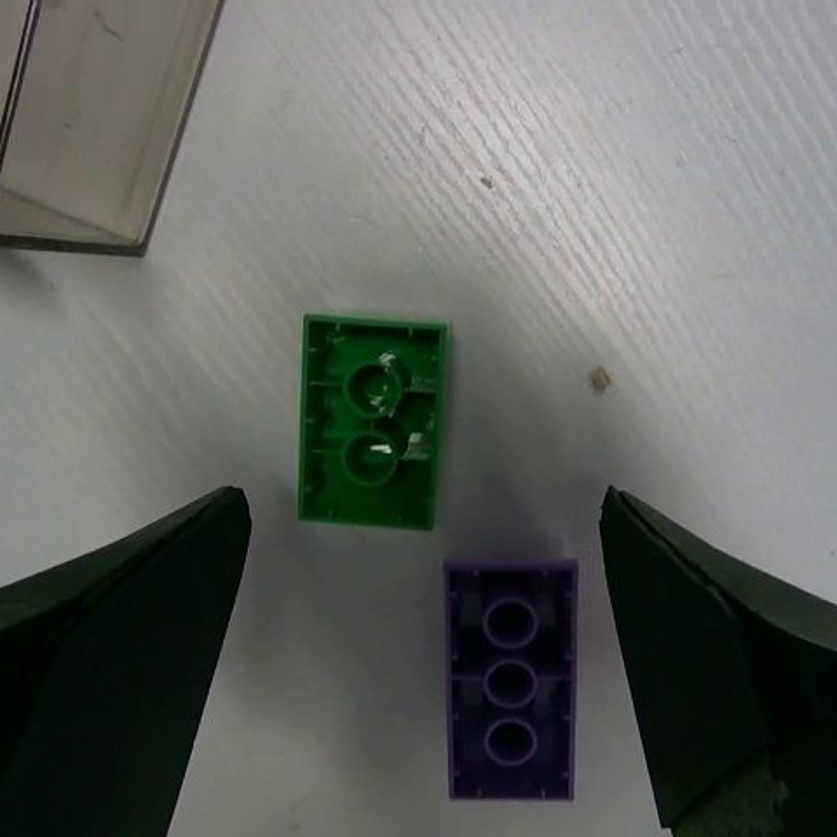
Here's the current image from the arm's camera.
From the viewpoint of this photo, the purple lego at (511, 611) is 165 mm away.
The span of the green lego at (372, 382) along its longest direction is 47 mm.
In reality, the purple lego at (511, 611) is 30 mm wide.
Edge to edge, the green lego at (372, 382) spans 31 mm.
